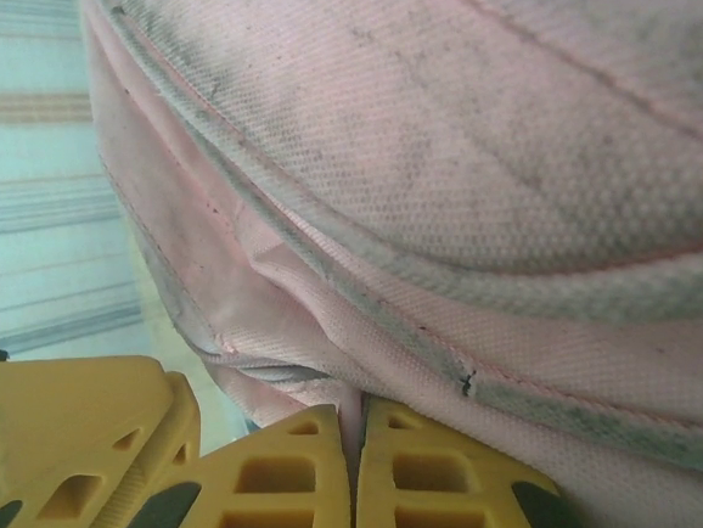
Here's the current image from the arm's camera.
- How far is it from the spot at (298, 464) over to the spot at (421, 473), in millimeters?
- Roughly 19 mm
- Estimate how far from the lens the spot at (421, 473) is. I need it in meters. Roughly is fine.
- Roughly 0.07 m
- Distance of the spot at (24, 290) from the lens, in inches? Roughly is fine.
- Roughly 17 in
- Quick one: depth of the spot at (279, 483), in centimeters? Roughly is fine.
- Roughly 7 cm
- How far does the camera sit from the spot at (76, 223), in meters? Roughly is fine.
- Roughly 0.46 m
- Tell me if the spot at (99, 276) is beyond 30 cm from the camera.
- Yes
